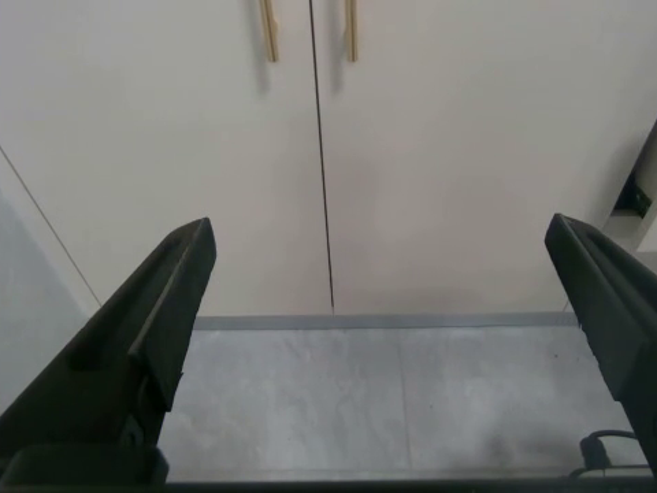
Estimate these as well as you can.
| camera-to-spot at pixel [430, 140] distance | 0.553 meters |
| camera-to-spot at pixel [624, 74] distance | 0.489 meters |
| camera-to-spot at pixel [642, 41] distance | 0.464 meters |
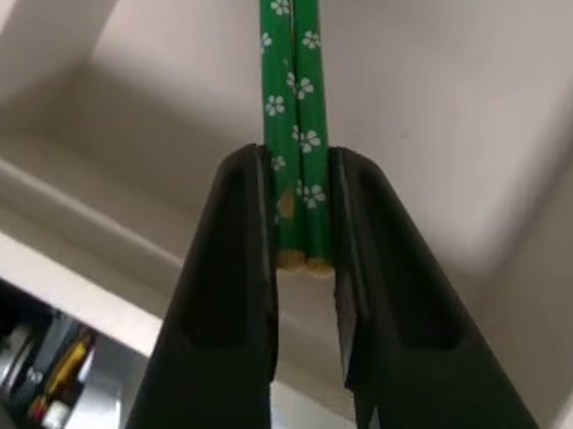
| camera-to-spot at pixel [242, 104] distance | 0.421 meters |
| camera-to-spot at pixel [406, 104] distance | 0.430 meters |
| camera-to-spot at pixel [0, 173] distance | 0.280 meters |
